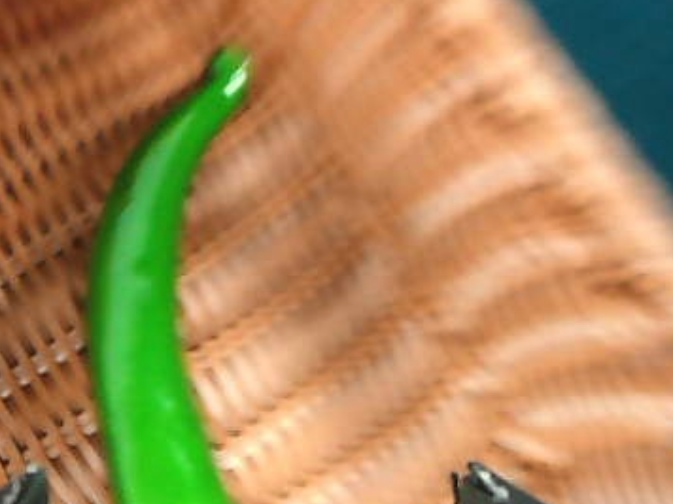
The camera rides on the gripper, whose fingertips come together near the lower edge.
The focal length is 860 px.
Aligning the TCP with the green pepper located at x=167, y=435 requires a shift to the left.
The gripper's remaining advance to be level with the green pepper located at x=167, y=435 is 5.4 cm.
